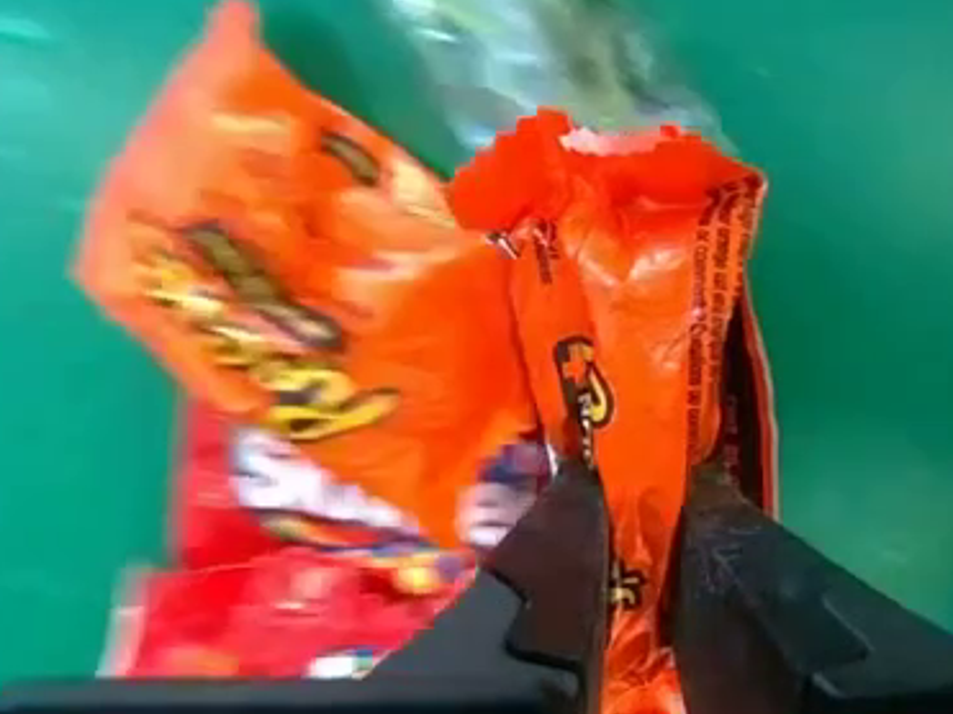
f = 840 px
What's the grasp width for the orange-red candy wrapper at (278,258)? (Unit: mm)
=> about 45 millimetres
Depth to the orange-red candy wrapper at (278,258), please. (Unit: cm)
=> about 11.6 centimetres
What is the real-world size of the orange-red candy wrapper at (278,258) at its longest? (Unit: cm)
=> about 6.9 centimetres
